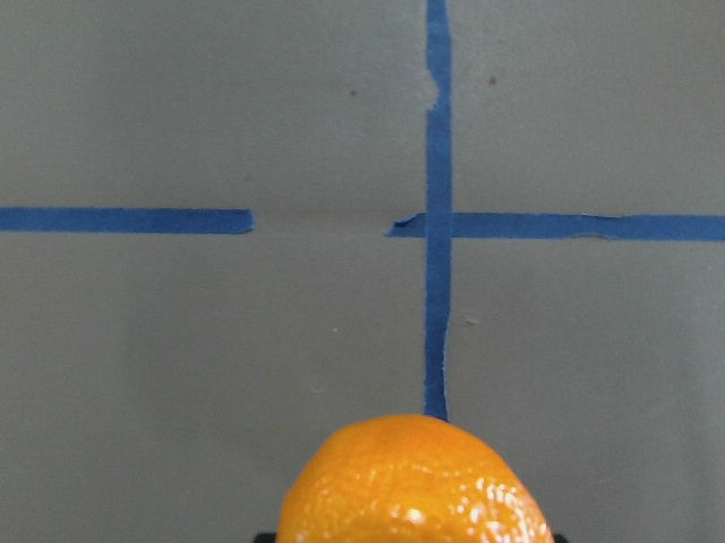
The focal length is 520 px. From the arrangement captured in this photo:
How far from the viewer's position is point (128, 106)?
212 mm

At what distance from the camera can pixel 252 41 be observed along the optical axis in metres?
0.21

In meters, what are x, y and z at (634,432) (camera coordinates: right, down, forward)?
(0.101, 0.061, 0.196)

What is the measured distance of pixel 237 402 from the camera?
20.1 centimetres

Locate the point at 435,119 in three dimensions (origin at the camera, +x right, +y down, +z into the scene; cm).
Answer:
(2.8, -6.0, 20.7)

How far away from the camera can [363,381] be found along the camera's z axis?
20.0cm

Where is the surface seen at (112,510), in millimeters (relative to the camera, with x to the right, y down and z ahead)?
(-96, 92, 199)

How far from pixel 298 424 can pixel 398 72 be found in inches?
5.65

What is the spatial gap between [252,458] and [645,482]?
5.80 inches

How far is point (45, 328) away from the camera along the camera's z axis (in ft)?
0.68

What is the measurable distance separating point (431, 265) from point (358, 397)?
0.06 metres

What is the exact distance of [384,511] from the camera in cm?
13.0

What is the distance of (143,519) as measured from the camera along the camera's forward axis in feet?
0.65

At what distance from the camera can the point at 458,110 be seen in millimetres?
207

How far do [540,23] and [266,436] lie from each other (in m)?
0.20

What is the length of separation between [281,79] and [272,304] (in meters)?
0.09

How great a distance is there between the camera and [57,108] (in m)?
0.21

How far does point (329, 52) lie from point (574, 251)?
0.12 metres
